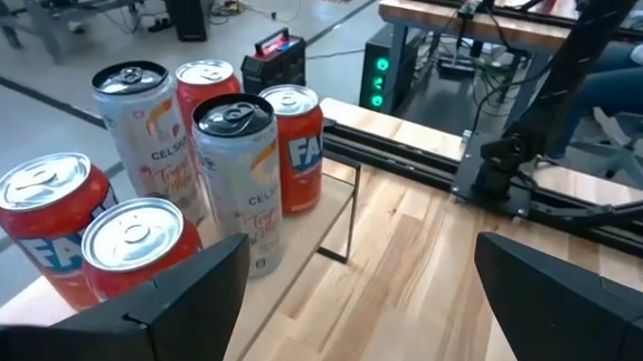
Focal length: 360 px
**Question:** What depth would a depth sensor at the camera report for the surface at (124, 11) in m? Just the number.
**Answer:** 3.69

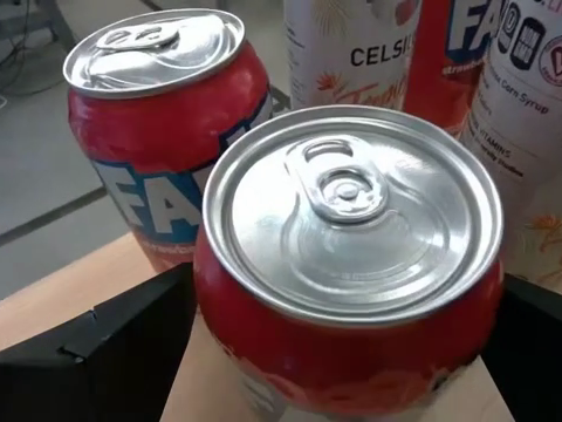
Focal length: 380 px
**Question:** What depth would a depth sensor at the camera report for the surface at (35, 178) in m? Just the number.
**Answer:** 1.86

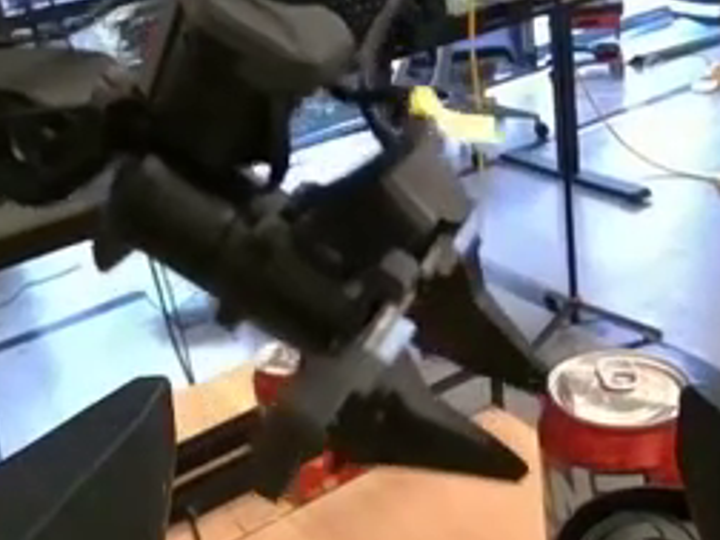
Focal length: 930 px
**Question:** What depth would a depth sensor at the camera report for the surface at (504, 530) in m? Just the number.
**Answer:** 0.47

